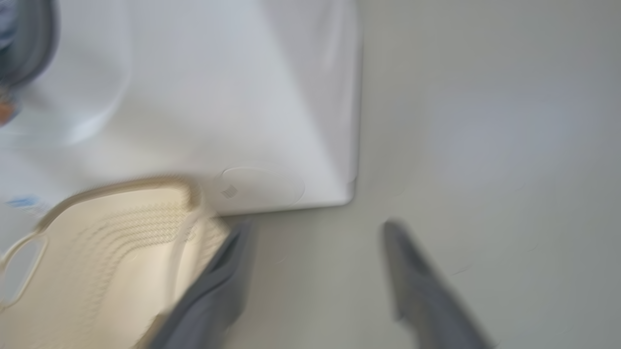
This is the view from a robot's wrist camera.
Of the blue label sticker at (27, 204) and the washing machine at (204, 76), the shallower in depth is the washing machine.
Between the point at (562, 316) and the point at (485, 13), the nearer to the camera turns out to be the point at (562, 316).
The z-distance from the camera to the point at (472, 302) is 32.3 cm.
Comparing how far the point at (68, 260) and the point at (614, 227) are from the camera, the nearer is the point at (614, 227).
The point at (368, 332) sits 34.1 cm from the camera.
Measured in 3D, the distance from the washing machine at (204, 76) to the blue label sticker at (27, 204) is 48.1 cm.
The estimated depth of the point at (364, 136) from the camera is 49.8 cm.
